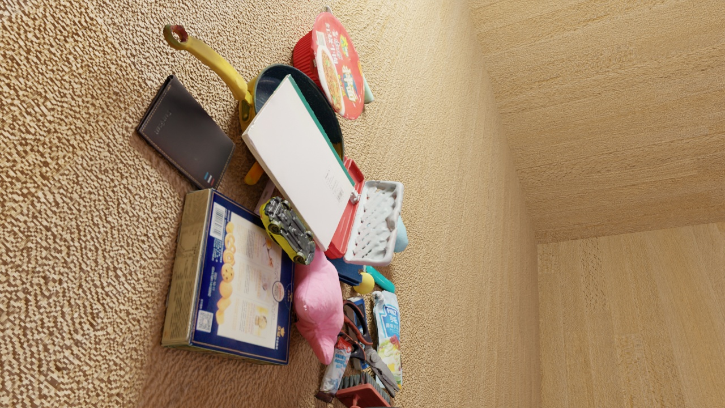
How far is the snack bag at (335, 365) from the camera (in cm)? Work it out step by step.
Opposite edges: (348, 337), (323, 401)
Real size ≈ 10.8 cm
Size in the image = √((348 - 323)² + (401 - 337)²) = 69 px
Focal length ≈ 520 px
Distance = focal length × real size / size in the image = 520 × 10.8 / 69 = 81.4 cm
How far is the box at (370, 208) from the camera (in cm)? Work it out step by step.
Opposite edges: (352, 159), (332, 259)
Real size ≈ 17.3 cm
Size in the image = √((352 - 332)² + (259 - 159)²) = 102 px
Distance = focal length × real size / size in the image = 520 × 17.3 / 102 = 88.2 cm
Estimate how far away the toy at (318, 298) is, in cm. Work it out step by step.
Opposite edges: (318, 246), (326, 364)
Real size ≈ 17.2 cm
Size in the image = √((326 - 318)² + (364 - 246)²) = 118 px
Distance = focal length × real size / size in the image = 520 × 17.2 / 118 = 75.8 cm
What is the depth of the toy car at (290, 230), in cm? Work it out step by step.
Opposite edges: (266, 202), (310, 262)
Real size ≈ 9.9 cm
Size in the image = √((310 - 266)² + (262 - 202)²) = 74 px
Distance = focal length × real size / size in the image = 520 × 9.9 / 74 = 69.6 cm
